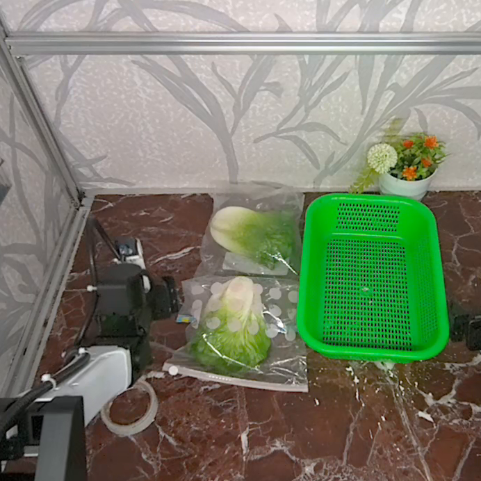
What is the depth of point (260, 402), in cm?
90.6
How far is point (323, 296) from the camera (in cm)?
104.3
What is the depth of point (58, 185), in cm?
120.6
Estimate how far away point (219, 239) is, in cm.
108.8
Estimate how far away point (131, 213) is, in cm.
119.8
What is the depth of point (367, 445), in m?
0.858
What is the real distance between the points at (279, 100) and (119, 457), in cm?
74.3
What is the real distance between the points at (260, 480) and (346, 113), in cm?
74.0
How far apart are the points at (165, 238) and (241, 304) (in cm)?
31.4
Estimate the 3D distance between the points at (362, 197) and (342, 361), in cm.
34.8
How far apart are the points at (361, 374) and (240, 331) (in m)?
0.236
